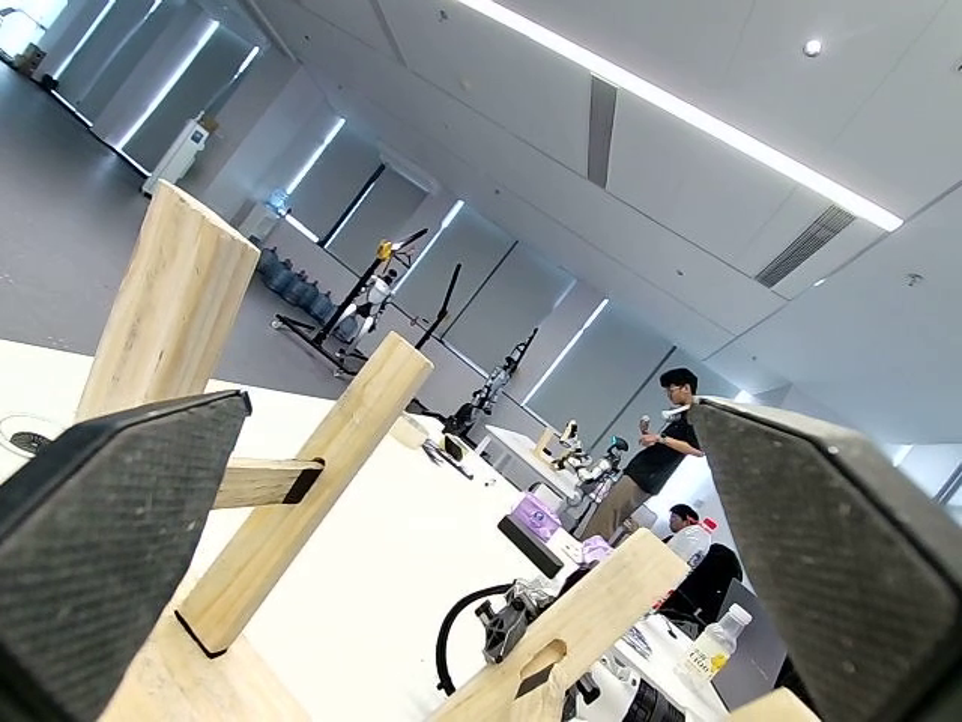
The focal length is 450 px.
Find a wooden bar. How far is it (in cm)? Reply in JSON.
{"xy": [265, 545], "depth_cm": 28.3}
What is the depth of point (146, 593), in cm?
6.5
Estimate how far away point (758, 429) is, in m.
0.073
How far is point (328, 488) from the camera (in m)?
0.286
